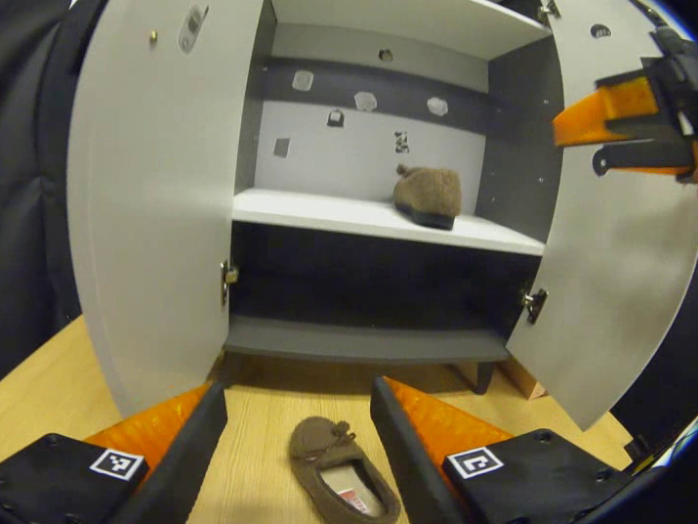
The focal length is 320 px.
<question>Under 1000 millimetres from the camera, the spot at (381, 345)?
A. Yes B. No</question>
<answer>A.</answer>
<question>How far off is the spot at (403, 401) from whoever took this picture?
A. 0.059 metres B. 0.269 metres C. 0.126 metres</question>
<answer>C.</answer>
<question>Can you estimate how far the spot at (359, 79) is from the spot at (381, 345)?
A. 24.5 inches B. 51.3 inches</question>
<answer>A.</answer>
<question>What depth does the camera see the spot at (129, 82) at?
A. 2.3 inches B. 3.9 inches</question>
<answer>B.</answer>
